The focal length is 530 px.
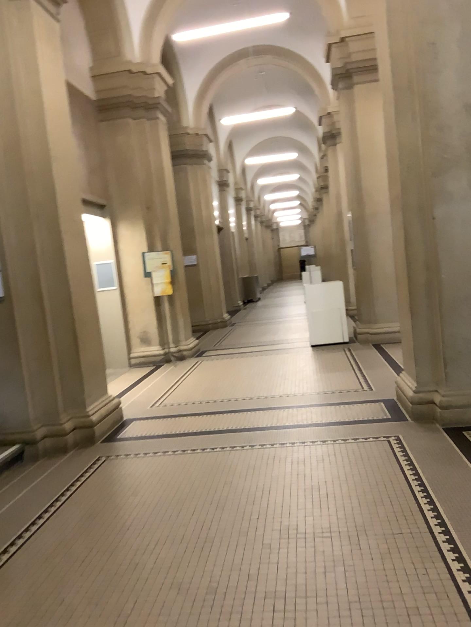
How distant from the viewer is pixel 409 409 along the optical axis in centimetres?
435

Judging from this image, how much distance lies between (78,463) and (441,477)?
2.69m

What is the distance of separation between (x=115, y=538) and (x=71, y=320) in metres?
2.35

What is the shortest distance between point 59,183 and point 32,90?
0.81 m

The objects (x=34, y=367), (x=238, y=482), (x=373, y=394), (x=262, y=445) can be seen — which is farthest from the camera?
(x=373, y=394)

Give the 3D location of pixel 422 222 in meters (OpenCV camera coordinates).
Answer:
(1.46, -0.70, 4.14)

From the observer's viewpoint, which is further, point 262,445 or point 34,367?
point 34,367

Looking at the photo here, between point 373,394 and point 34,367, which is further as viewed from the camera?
point 373,394

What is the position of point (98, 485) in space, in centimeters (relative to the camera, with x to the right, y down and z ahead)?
(-97, 122, 369)

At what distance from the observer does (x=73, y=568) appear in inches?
105

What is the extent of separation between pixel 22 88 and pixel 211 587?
4203mm

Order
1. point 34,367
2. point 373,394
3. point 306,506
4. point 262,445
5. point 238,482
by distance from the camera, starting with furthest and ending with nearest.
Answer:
point 373,394 > point 34,367 > point 262,445 > point 238,482 > point 306,506

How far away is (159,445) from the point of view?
14.4 ft

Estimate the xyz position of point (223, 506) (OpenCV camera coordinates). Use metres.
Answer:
(-0.08, 1.16, 3.14)

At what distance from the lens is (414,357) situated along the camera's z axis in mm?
4434

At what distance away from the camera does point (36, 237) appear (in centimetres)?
457

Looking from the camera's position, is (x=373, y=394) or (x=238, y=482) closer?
(x=238, y=482)

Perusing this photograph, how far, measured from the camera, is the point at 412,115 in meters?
4.15

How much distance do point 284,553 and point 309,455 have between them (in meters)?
1.28

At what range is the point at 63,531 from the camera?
10.1 ft

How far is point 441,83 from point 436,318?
1.81 m

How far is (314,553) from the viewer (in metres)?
2.54

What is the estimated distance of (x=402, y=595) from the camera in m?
2.17
